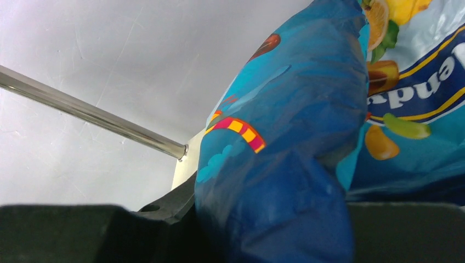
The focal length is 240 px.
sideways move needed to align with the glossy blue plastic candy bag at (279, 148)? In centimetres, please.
The sideways correction needed to align the end effector with the glossy blue plastic candy bag at (279, 148) is 1.4 centimeters right.

